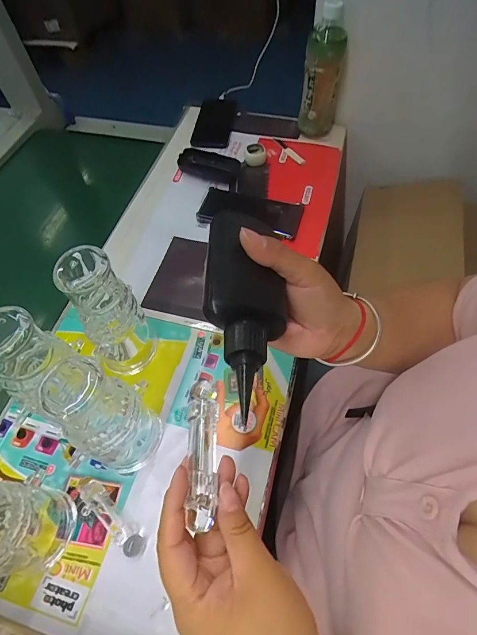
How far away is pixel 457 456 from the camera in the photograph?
23.6 centimetres

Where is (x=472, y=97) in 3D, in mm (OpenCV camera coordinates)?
(375, -353, 589)

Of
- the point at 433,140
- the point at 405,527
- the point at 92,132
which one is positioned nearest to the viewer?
the point at 405,527

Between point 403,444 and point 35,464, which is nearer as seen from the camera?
point 403,444

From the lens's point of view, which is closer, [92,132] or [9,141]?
[9,141]

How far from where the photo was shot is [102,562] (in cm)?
37.0

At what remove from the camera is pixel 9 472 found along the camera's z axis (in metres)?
0.413

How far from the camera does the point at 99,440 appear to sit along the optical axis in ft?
1.043

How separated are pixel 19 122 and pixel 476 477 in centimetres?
99.4

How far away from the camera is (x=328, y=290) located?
0.871 feet

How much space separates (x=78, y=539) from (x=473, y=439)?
0.380 metres

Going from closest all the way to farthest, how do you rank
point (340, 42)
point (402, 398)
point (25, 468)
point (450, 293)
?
point (402, 398) < point (450, 293) < point (25, 468) < point (340, 42)

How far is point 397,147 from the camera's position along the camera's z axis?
0.750m

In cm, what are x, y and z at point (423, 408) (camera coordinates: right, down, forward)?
(13.7, 6.7, 27.2)

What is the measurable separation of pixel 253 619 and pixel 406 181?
2.998ft

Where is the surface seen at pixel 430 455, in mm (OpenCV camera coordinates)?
(131, 94, 250)

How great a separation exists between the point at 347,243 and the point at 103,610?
834 millimetres

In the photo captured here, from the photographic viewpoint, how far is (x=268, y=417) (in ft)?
1.442

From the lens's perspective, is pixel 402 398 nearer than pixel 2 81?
Yes

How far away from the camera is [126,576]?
365 mm

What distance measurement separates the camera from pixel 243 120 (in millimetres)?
759

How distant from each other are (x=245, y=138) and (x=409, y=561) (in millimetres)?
706

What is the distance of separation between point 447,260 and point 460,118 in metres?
0.338
